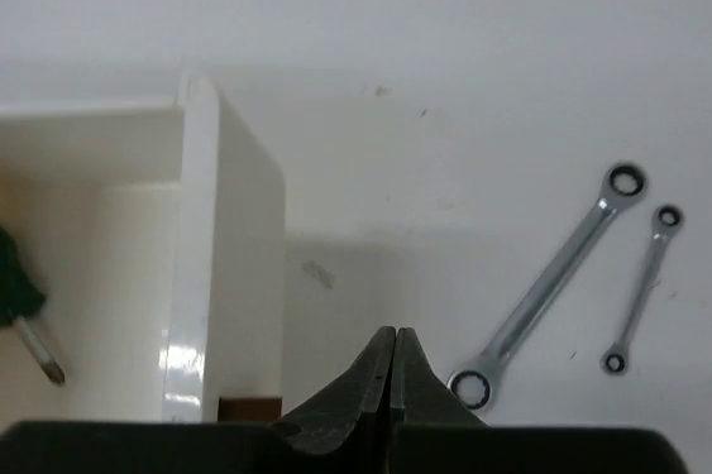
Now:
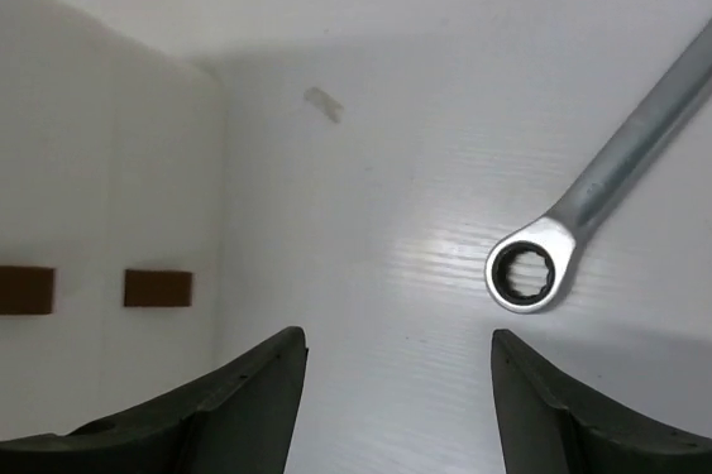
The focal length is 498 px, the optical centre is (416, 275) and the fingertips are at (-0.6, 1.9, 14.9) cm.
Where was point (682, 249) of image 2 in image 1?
[553, 373]
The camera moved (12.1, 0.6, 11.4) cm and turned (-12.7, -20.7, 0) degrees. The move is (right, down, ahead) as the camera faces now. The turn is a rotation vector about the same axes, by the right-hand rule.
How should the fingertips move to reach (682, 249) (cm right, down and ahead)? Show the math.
Same point in image 1: (553, 373)
Lens distortion: small
With the camera's turn undone = (553, 373) rotated by (12.7, 20.7, 0) degrees = (774, 268)
Disparity in x = 774 - 682 = 92 px
Pixels from centre = 774 - 416 = 358 px
Depth = (focal length × move right - pixels from centre × move ahead) / disparity = (498 × 12.1 - 358 × 11.4) / 92 = (6025.8 - 4081.2) / 92 = 1944.6 / 92 = 21.1 cm
Right of the camera = (x - centre x) × depth / focal length = (682 - 416) × 21.1 / 498 = 11.3 cm
Down from the camera = (y - centre y) × depth / focal length = (249 - 275) × 21.1 / 498 = -1.1 cm
Offset = (right, down, depth) - fingertips = (11.3, -1.1, 21.1) - (-0.6, 1.9, 14.9) = (11.9, -3.0, 6.2) cm
Between the fingers? no
